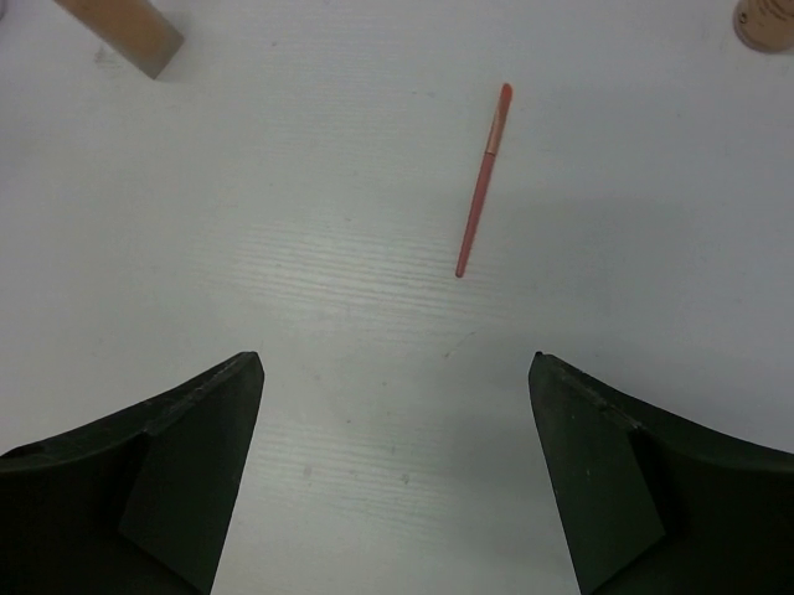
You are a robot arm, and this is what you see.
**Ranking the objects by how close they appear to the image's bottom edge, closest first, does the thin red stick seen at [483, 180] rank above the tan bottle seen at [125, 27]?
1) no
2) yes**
2)

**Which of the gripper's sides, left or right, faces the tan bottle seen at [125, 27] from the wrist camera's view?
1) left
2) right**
1)

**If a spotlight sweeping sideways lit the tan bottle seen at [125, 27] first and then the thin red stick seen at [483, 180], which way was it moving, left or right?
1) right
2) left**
1)

